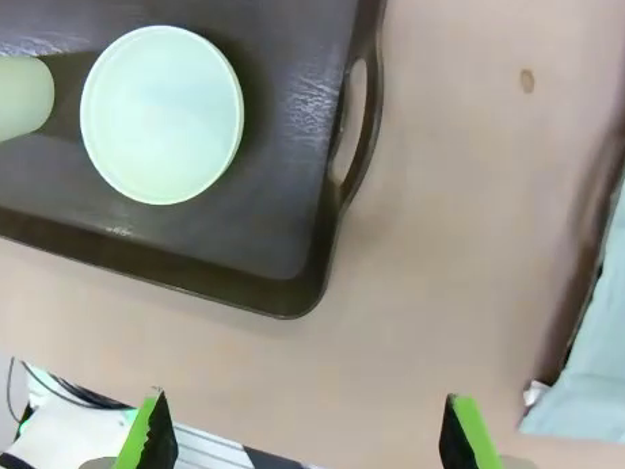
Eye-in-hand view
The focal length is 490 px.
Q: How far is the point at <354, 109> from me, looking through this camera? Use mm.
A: Approx. 320 mm.
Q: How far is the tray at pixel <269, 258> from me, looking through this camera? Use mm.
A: Approx. 362 mm.
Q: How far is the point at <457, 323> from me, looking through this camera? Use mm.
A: Approx. 351 mm.
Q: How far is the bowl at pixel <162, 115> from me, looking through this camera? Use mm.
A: Approx. 333 mm.
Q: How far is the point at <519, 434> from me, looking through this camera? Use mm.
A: Approx. 367 mm.
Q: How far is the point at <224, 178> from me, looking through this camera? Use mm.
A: Approx. 351 mm.
